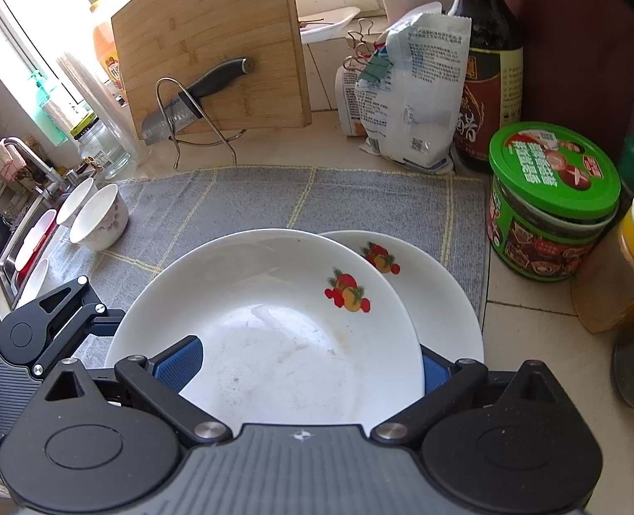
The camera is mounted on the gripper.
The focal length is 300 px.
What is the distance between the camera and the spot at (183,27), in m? 0.270 m
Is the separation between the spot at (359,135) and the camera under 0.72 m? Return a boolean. true
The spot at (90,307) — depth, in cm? 15.5 cm
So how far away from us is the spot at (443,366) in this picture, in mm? 93 mm
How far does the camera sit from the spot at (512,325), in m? 0.176 m
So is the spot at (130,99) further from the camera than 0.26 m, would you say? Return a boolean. true
